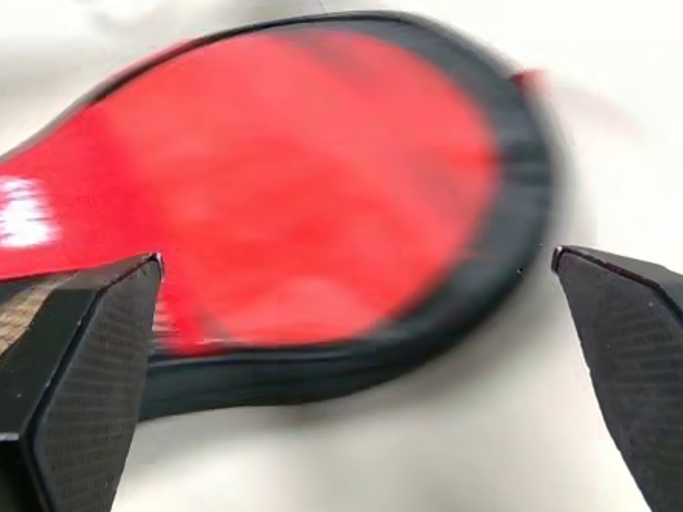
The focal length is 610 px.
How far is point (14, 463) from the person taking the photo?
58 mm

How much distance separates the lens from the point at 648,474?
8.3 cm

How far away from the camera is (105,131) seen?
0.596 ft

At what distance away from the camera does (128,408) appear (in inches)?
3.43

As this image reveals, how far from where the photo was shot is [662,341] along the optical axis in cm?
7.8

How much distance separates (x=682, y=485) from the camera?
0.08m

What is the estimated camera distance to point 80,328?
70 mm

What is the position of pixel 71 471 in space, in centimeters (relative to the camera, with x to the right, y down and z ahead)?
(-3.0, 2.4, 6.7)

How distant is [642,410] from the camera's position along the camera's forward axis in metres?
0.08

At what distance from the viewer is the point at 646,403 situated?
82mm
